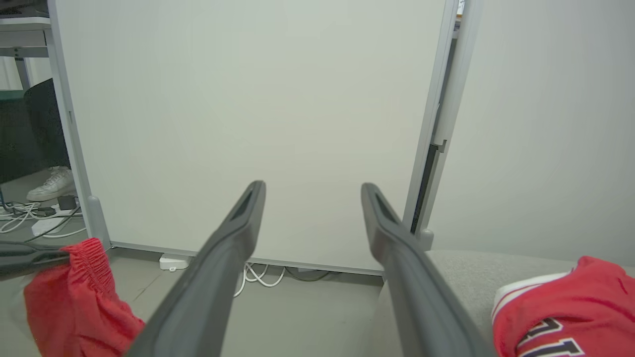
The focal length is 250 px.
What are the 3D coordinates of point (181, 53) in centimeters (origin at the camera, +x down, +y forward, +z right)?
(-30.4, 58.6, -32.6)

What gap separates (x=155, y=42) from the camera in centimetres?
58.1

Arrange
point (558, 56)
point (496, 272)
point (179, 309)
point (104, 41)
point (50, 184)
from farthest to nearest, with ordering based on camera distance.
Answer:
point (50, 184), point (104, 41), point (558, 56), point (496, 272), point (179, 309)

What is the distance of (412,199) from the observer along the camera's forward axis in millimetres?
673

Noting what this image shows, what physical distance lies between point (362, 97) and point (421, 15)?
213mm

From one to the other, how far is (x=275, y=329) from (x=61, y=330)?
0.532 m

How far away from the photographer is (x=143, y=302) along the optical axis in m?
0.682

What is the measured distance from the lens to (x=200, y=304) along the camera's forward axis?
5.9cm

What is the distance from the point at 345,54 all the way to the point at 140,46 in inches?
19.91

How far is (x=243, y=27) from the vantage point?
21.93 inches

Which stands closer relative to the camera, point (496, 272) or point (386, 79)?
point (496, 272)

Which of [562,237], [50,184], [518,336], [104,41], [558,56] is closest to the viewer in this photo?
[518,336]

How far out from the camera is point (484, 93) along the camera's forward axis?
56.2 cm

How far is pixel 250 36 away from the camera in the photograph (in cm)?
56.2

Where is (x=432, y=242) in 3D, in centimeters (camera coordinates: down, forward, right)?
(19.0, 71.0, 34.4)

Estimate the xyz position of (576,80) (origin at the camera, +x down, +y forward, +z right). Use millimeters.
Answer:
(-227, 529, 607)

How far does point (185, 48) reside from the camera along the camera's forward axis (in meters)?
0.582

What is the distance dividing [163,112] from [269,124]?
286 mm

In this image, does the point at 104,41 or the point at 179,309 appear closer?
the point at 179,309

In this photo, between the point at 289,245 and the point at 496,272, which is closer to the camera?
the point at 496,272

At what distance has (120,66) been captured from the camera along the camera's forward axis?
60.8cm

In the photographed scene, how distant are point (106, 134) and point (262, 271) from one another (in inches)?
24.68

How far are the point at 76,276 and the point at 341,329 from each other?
0.623m
